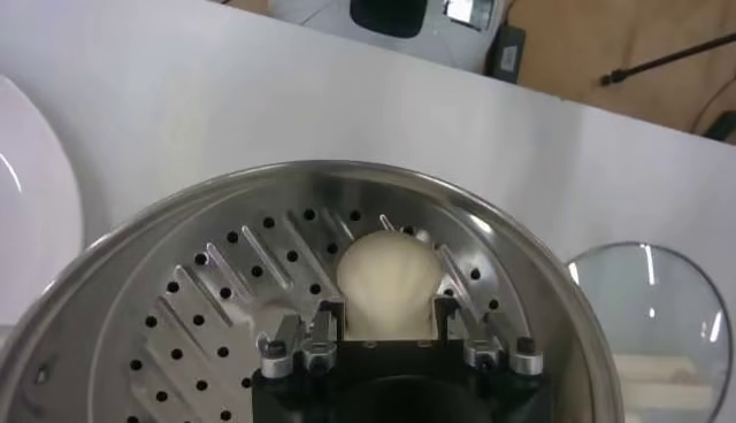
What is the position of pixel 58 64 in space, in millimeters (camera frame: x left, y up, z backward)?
(273, 134, -327)

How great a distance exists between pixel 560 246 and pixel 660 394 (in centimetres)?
16.2

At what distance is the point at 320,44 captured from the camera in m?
0.359

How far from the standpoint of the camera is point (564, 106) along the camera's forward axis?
1.315 feet

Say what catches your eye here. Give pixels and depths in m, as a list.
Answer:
- steamer [174, 246]: 0.217 m

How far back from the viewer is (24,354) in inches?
6.25

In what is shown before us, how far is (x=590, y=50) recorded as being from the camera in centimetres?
121.1

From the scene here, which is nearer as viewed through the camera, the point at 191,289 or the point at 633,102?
the point at 191,289

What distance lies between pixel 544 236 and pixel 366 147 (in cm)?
21.6

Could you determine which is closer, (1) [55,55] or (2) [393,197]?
(2) [393,197]

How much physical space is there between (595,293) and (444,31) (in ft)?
2.361

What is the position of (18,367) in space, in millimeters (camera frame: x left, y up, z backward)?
(149, -63, -159)

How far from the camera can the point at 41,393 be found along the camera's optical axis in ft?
0.591

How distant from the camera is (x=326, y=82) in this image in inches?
14.28

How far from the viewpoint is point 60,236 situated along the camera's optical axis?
32.9 cm

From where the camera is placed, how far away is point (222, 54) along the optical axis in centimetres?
34.6

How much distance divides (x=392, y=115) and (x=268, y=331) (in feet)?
0.781

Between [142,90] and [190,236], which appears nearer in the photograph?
[190,236]
